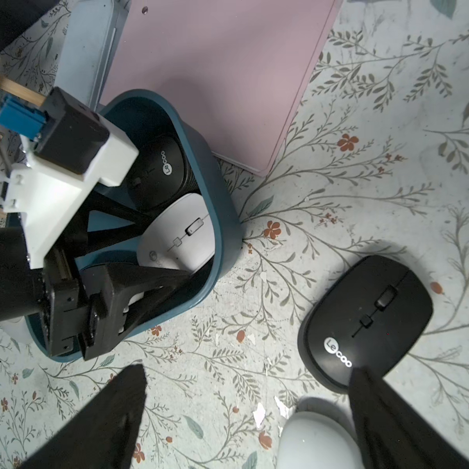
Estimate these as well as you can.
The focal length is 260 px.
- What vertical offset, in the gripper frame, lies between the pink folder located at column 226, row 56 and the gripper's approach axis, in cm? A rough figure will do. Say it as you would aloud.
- Eleven centimetres up
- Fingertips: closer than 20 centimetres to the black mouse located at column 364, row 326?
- Yep
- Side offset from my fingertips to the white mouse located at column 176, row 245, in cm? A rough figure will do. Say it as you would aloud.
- Six centimetres to the left
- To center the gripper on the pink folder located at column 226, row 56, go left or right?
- Left
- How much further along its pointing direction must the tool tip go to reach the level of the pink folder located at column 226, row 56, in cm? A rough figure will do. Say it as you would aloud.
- Twenty-four centimetres
